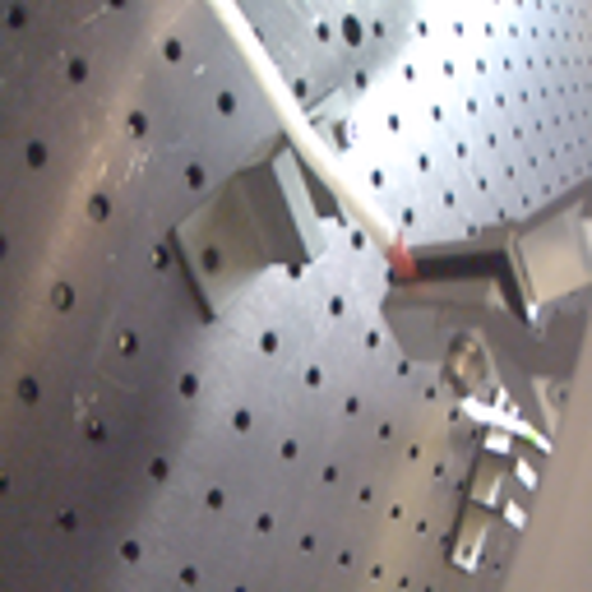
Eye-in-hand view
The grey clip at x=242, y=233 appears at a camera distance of 6.8 inches.
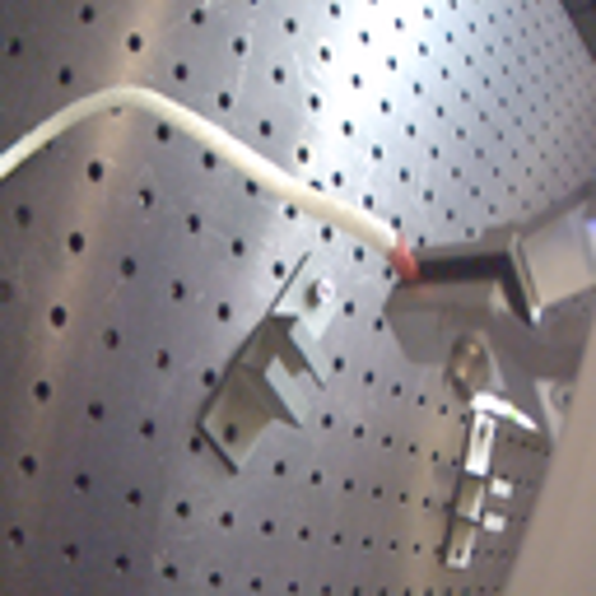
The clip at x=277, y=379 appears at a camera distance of 8.5 inches.
